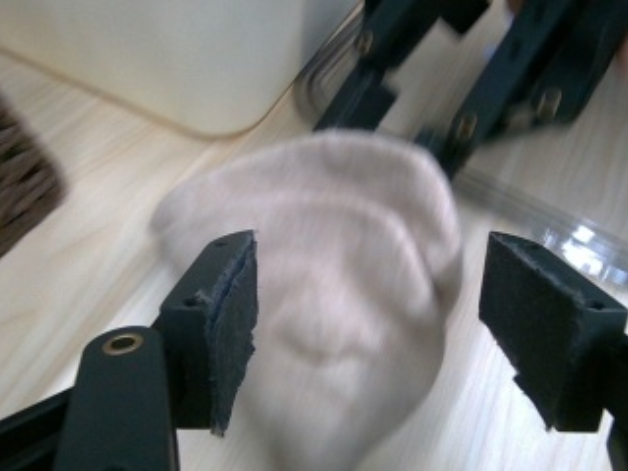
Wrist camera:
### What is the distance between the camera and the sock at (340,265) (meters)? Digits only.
0.107

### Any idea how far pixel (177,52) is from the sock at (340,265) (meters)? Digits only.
0.100

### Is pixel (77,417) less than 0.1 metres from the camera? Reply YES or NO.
YES.

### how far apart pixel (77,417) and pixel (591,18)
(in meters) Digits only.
0.132

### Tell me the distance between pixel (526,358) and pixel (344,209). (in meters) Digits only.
0.055

